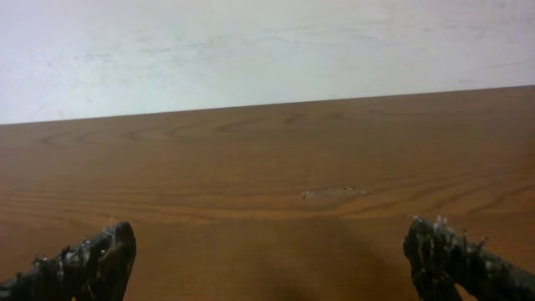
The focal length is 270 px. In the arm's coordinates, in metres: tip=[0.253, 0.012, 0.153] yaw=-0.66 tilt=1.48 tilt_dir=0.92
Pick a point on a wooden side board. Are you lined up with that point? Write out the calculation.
Wooden side board: pixel (199, 174)
Going straight down, the gripper lands: below the picture
Error right in the picture ≈ -0.123 m
Error up in the picture ≈ 0.278 m
Picture right, in the arm's axes = (cos(yaw), sin(yaw)) = (cos(-0.66), sin(-0.66)) = (0.790, -0.613)
Picture up, in the arm's axes = (-sin(yaw), cos(yaw)) = (0.613, 0.790)
Move = error right × picture right + error up × picture up = -0.123 × (0.790, -0.613) + 0.278 × (0.613, 0.790) = (0.073, 0.295) m
Goal = tip + move = (0.253, 0.012) + (0.073, 0.295) = (0.326, 0.307) m
Distance to move = √(0.073² + 0.295²) = 0.304 m
Lined up (within 0.02 m)? 0.304 ≥ 0.02, so no
